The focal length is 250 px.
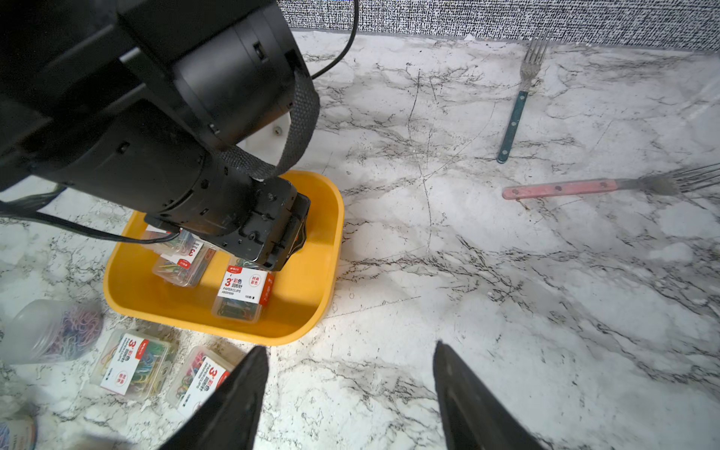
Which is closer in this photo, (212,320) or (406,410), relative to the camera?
(406,410)

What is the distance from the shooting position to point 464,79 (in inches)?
15.72

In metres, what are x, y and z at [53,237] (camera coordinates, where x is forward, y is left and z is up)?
(0.378, 0.447, -0.028)

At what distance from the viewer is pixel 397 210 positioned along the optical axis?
322 millimetres

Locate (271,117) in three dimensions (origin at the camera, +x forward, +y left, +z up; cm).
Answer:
(12.6, 4.0, 4.7)

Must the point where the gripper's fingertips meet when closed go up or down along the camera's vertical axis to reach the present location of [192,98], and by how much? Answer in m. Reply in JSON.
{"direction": "up", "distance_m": 0.098}

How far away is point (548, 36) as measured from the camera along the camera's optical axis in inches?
16.92

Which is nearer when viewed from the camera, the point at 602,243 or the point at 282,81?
the point at 282,81

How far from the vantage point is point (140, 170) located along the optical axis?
0.376 feet

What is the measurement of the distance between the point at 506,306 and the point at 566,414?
0.294 ft

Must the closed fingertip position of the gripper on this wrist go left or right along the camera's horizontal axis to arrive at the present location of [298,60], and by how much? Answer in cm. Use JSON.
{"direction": "left", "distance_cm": 2.4}

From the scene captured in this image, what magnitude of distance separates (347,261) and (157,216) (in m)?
0.197

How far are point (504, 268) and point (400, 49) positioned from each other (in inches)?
15.17

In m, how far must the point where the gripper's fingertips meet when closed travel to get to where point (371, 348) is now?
0.184

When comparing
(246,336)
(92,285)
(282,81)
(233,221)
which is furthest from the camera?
(92,285)

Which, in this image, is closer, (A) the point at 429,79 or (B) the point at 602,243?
(B) the point at 602,243

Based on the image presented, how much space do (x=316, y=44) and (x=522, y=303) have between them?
0.518m

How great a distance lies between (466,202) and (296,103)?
0.262 meters

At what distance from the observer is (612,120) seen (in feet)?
1.095

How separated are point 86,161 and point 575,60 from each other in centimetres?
57.1

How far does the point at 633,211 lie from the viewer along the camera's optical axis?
0.928 feet

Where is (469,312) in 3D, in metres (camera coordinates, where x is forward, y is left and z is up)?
(0.264, -0.125, -0.092)

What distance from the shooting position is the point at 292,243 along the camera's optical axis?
0.218 meters

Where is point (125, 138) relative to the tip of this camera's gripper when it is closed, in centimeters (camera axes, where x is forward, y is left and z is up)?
(0.9, 9.4, 8.2)

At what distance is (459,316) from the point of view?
26.3 centimetres

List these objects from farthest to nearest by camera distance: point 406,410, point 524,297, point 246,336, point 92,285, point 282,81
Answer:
point 92,285
point 524,297
point 406,410
point 246,336
point 282,81

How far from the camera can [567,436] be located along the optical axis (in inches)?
8.46
